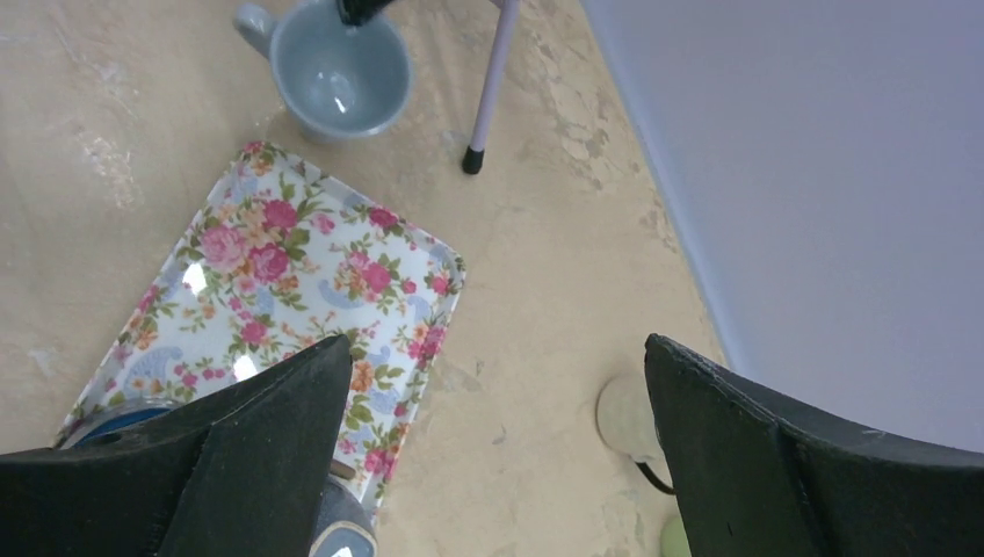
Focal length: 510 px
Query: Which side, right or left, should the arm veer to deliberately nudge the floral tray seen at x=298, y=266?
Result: Left.
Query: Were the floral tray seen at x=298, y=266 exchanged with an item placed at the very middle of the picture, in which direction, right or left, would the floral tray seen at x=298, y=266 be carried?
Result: Right.
